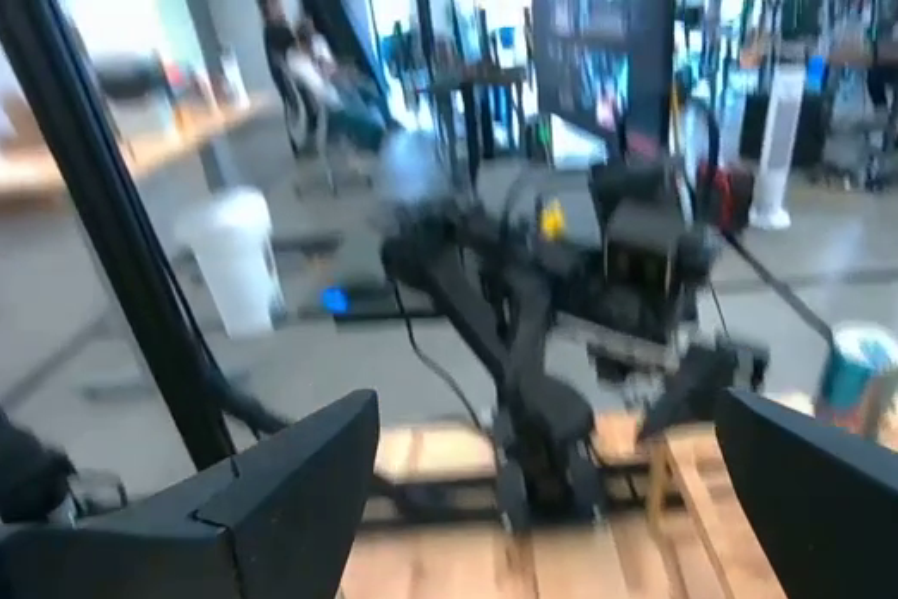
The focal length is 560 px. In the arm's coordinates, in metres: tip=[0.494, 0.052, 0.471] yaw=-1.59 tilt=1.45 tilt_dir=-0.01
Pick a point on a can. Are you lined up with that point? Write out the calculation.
Can: at (867, 358)
Spot straight below the gripper: below the image
Error right in the image ≈ 0.247 m
Error up in the image ≈ 0.256 m
Image right, in the arm's axes = (cos(yaw), sin(yaw)) = (cos(-1.59), sin(-1.59)) = (-0.019, -1.000)
Image up, in the arm's axes = (-sin(yaw), cos(yaw)) = (1.000, -0.019)
Move = error right · image right + error up · image up = 0.247 · (-0.019, -1.000) + 0.256 · (1.000, -0.019) = (0.251, -0.252) m
New position = tip + move = (0.494, 0.052) + (0.251, -0.252) = (0.745, -0.200) m
Length of the move = √(0.251² + (-0.252)²) = 0.356 m
Lined up (within 0.02 m)? 0.356 ≥ 0.02, so no
